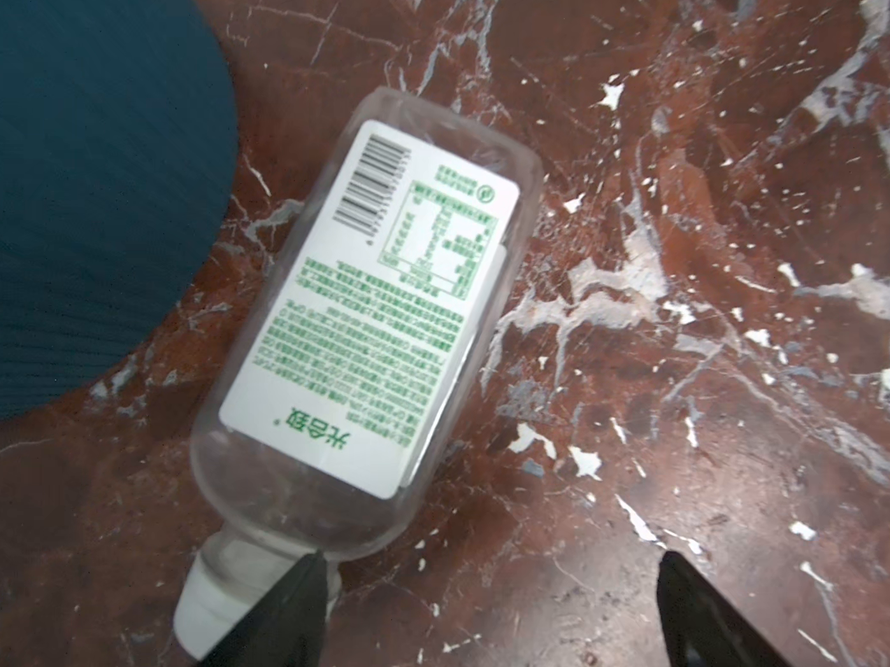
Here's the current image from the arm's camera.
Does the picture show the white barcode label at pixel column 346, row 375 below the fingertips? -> No.
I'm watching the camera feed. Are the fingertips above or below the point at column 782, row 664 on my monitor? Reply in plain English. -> In the picture, the fingertips are above the point at column 782, row 664.
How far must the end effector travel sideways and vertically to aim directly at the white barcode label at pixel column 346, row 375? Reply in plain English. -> Needs 3.9 cm to the left and 2.4 cm up to point at the white barcode label at pixel column 346, row 375.
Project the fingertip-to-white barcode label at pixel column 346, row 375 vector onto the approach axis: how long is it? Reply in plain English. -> 4.3 cm forward.
